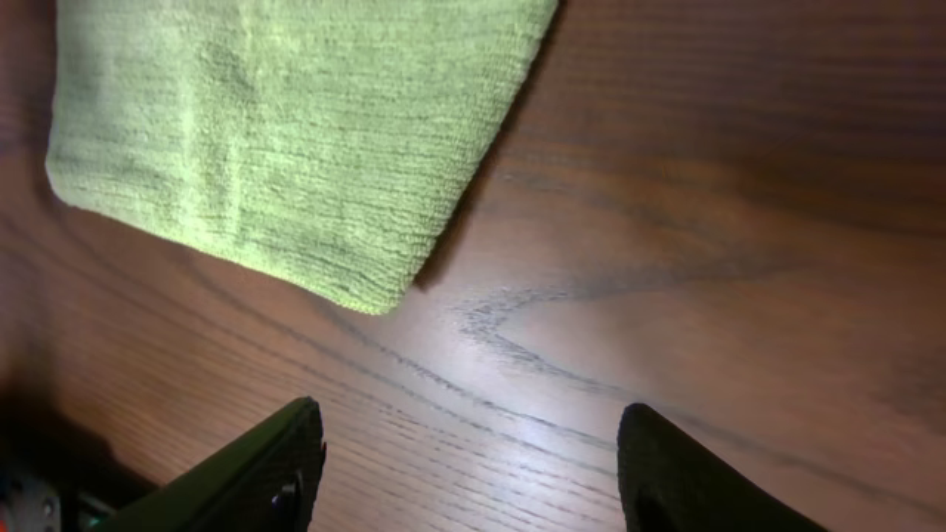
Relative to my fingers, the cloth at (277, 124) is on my left.
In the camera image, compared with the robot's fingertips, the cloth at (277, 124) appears higher.
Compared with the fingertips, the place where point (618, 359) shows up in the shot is higher.
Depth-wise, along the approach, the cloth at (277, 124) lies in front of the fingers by 146 mm.
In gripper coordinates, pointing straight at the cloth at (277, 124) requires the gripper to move up.
